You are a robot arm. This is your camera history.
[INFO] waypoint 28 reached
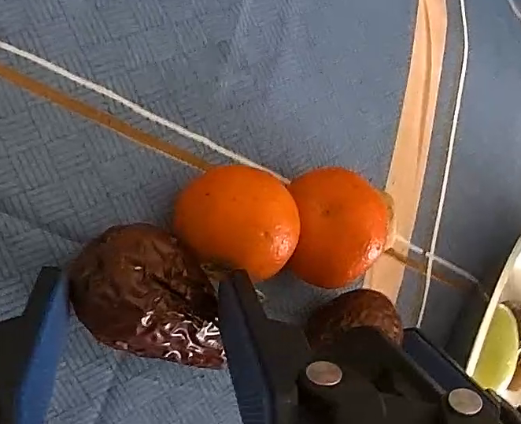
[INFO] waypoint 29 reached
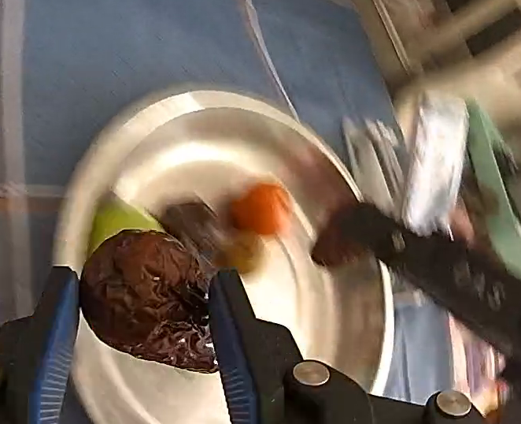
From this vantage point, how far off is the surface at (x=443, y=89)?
45.7 centimeters.
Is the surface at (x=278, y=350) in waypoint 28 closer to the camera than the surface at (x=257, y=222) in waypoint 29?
Yes.
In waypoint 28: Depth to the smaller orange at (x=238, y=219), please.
12.5 centimeters.
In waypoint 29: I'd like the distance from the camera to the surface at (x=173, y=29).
29.2 centimeters.
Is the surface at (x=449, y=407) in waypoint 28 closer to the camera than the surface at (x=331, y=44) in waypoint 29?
Yes.
